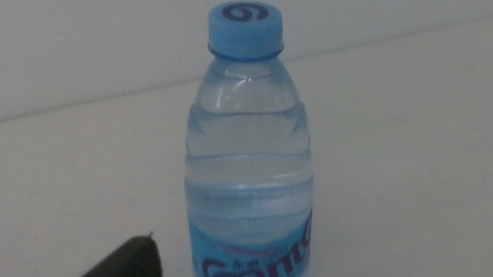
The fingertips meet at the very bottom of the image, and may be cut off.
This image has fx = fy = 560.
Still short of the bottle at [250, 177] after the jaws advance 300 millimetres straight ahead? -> No.
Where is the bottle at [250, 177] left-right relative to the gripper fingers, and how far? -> Left by 32 millimetres.
